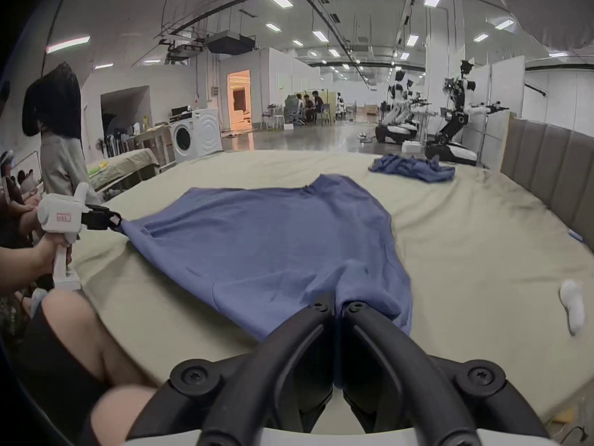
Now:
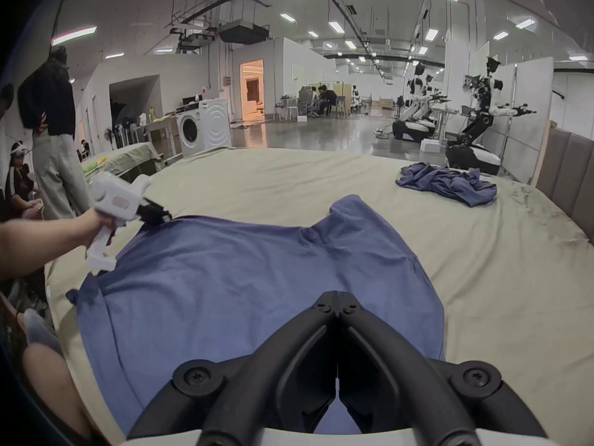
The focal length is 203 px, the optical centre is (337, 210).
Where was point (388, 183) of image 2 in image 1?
[362, 170]
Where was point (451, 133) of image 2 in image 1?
[431, 135]
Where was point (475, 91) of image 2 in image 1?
[450, 93]
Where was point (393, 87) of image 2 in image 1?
[377, 93]
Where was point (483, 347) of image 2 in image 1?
[426, 258]
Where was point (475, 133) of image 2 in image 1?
[451, 132]
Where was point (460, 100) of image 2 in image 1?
[439, 102]
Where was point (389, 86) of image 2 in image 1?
[374, 92]
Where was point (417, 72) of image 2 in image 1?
[397, 78]
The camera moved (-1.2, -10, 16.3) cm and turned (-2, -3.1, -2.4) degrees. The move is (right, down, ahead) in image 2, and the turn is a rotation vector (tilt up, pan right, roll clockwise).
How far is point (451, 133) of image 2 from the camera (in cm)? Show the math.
Match in image 1: (431, 135)
Lens distortion: too large to triangulate
Depth ~ 405.3 cm
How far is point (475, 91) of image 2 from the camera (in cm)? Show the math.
Match in image 1: (450, 93)
Lens distortion: too large to triangulate
Depth ~ 187.8 cm
